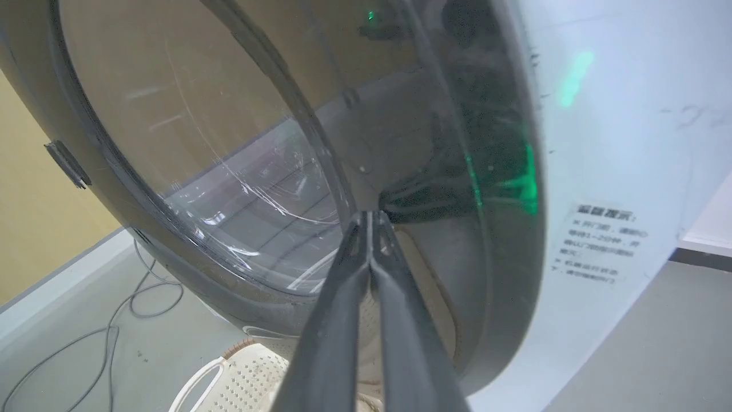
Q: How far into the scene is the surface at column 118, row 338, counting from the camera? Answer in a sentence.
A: The camera sees the surface at column 118, row 338 at a depth of 66.1 centimeters.
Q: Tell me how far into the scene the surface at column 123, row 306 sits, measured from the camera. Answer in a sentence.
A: The distance between the lens and the surface at column 123, row 306 is 73.5 centimeters.
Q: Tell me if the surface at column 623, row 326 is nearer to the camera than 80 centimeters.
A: Yes
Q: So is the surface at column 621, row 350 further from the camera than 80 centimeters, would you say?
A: No
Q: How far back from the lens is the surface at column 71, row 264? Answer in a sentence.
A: Looking through the camera, the surface at column 71, row 264 is about 79.9 centimeters away.
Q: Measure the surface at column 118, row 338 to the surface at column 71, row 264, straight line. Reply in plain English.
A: Straight-line distance, the surface at column 118, row 338 to the surface at column 71, row 264: 34.6 centimeters.
